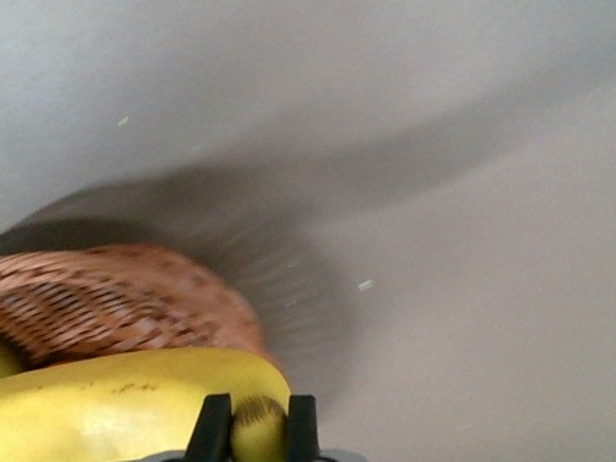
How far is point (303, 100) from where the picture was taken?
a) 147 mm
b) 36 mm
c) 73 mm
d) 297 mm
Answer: d)
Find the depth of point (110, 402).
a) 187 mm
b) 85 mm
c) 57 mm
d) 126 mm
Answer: a)
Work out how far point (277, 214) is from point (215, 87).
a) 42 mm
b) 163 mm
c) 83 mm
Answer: c)
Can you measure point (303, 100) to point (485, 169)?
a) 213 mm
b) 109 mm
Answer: b)
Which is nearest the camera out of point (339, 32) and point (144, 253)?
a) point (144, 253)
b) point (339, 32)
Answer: b)
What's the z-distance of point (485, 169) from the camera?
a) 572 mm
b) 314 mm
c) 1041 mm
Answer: b)
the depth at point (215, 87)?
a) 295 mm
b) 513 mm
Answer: a)
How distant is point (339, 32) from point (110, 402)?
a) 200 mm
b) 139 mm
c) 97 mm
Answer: a)
